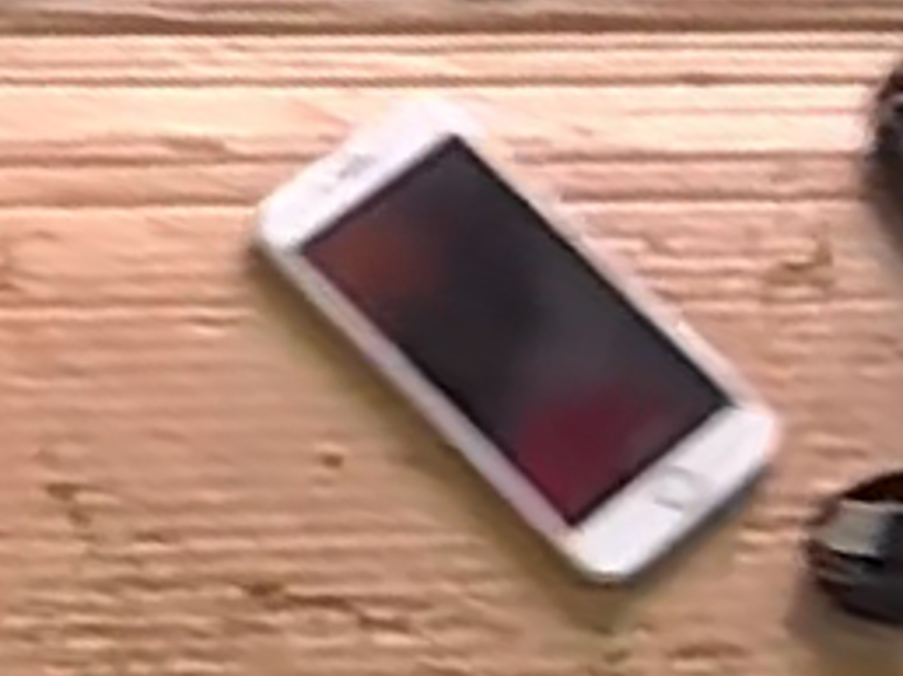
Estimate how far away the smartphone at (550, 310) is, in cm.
55.6
